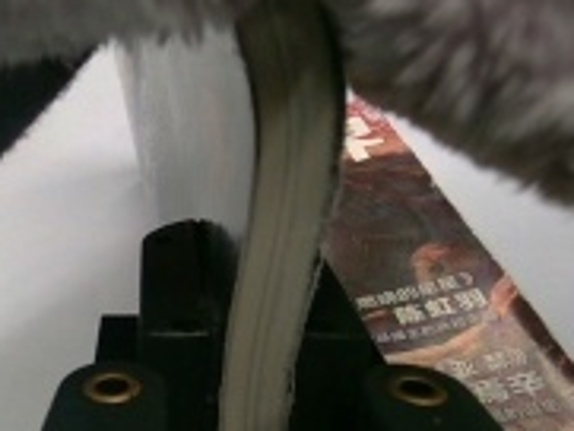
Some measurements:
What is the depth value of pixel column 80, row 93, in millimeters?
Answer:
417 mm
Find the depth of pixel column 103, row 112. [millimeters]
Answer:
387 mm
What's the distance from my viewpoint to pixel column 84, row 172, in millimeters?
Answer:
324 mm
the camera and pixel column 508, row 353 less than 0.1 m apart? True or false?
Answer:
false
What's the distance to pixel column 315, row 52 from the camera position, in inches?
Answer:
2.6 in
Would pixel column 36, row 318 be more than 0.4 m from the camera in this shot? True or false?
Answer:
false
